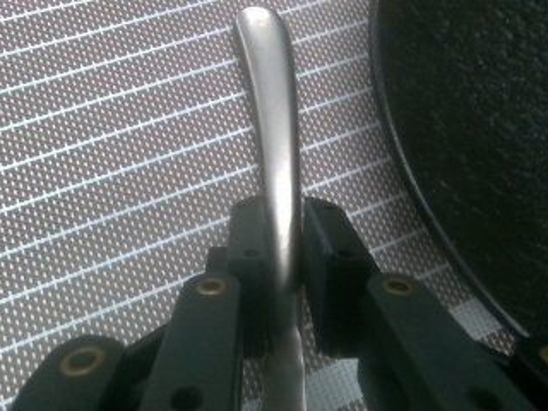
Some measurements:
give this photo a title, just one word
grasp
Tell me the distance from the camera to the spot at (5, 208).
It's roughly 103 mm from the lens.
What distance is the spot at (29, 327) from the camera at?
97 mm, roughly.
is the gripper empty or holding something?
holding something
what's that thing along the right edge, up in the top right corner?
something round and black with a rim
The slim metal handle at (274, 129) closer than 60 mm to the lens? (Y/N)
N
